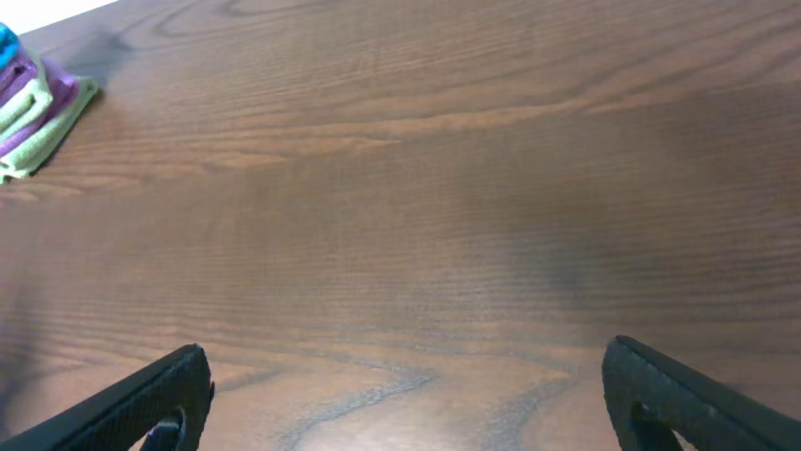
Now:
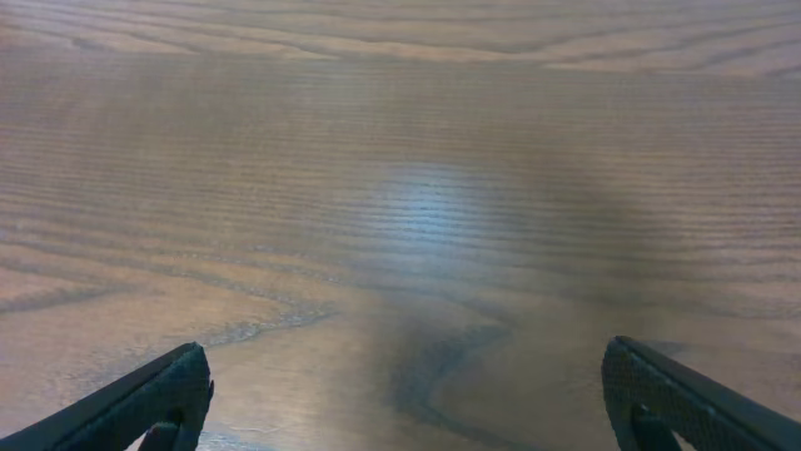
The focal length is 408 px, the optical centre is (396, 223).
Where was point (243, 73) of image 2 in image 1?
[328, 171]
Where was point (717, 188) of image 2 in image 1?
[777, 219]
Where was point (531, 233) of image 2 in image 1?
[589, 290]
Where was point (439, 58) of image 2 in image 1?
[487, 123]
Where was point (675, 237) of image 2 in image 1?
[730, 278]
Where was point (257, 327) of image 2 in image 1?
[381, 392]
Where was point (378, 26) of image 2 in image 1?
[429, 101]
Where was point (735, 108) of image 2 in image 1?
[800, 120]
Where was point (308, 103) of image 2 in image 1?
[384, 191]
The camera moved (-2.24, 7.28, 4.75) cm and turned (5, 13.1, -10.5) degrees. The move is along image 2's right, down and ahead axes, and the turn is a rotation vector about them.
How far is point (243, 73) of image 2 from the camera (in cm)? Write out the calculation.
Match in image 1: (328, 171)
Lens distortion: small
Corrected for the turn = (328, 171) rotated by (-5, -13.1, 10.5) degrees = (236, 184)
Parallax in y = 184 - 73 = 111 px
Pixels from centre = 184 - 223 = -39 px
Depth = (focal length · move down - pixels from centre · move ahead) / parallax = (408 · 7.28 - (-39) · 4.75) / 111 = (2970.24 - (-185.25)) / 111 = 3155.49 / 111 = 28.4 cm
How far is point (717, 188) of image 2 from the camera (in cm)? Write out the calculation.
Match in image 1: (777, 219)
Lens distortion: small
Corrected for the turn = (777, 219) rotated by (-5, -13.1, 10.5) degrees = (626, 304)
Parallax in y = 304 - 188 = 116 px
Pixels from centre = 304 - 223 = 81 px
Depth = (focal length · move down - pixels from centre · move ahead) / parallax = (408 · 7.28 - 81 · 4.75) / 116 = (2970.24 - 384.75) / 116 = 2585.49 / 116 = 22.3 cm
